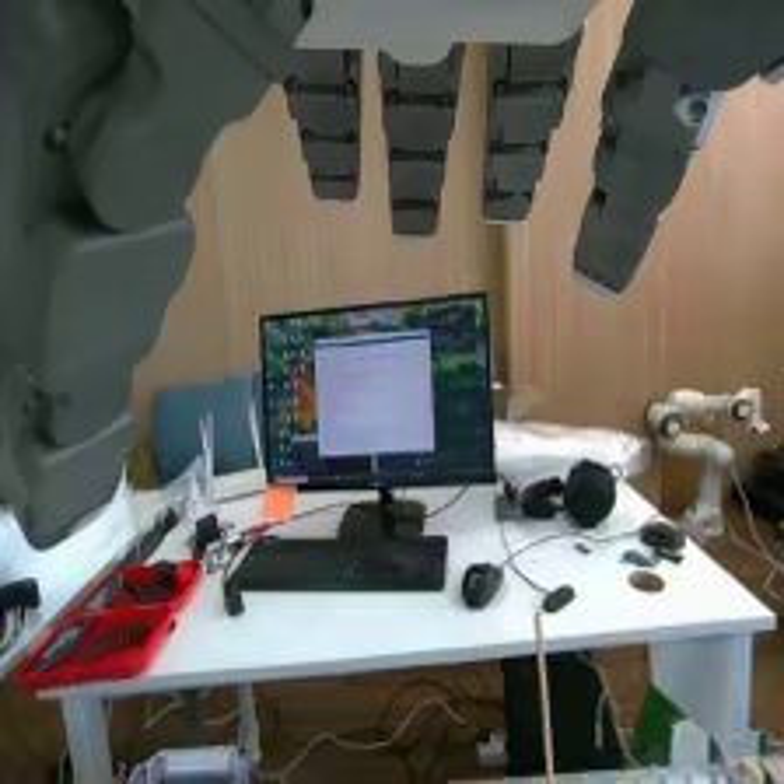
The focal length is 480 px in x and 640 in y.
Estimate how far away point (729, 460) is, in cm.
238.5
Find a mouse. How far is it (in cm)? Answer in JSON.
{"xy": [484, 582], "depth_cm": 85.1}
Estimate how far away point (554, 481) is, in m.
1.153
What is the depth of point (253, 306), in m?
2.772
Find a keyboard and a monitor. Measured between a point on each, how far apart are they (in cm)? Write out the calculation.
Keyboard: pixel (271, 561), depth ≈ 102.8 cm
Monitor: pixel (383, 397), depth ≈ 111.1 cm
Gap across the image ≈ 35.6 cm
Depth gap = 111.1 − 102.8 = 8.3 cm
Total distance = √(gap across the image² + depth gap²) = √(35.6² + 8.3²) = 36.6 cm
